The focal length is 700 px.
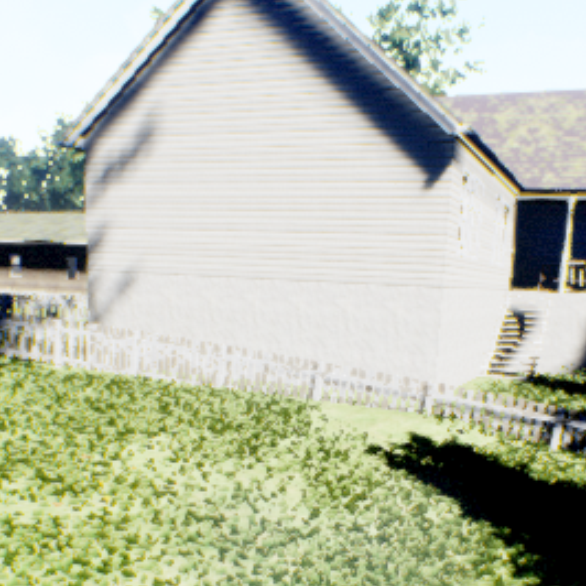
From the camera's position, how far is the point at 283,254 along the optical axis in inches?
720

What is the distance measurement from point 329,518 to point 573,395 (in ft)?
38.0

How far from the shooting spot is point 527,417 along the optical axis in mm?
13414

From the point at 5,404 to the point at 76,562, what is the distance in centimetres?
752

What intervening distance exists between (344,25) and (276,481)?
11.3 m

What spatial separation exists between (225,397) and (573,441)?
7.29 meters

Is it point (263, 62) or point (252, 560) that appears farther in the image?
point (263, 62)

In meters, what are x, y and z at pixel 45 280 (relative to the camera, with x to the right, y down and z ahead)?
(-17.24, -0.48, 51.59)

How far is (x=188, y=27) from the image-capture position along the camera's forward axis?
19.4 metres

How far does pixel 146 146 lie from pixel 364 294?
23.6ft

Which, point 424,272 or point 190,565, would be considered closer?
point 190,565

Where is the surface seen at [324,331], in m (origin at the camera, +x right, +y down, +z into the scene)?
(0.83, 1.03, 17.79)

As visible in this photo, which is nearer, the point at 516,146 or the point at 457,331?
the point at 457,331

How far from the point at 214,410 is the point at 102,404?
221 centimetres

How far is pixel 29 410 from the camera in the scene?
41.8 ft

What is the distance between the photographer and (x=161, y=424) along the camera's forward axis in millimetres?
12540

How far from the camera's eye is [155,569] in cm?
659

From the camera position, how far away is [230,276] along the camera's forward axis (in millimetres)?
18919

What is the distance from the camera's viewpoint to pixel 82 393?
14.7 metres

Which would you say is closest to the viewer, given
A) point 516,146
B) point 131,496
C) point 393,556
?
point 393,556

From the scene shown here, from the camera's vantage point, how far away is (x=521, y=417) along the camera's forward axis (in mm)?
13489

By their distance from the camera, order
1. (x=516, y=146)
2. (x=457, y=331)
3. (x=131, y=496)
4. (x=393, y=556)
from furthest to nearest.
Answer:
(x=516, y=146)
(x=457, y=331)
(x=131, y=496)
(x=393, y=556)

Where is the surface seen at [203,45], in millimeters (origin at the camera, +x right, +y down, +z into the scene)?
(-2138, -5904, 19203)
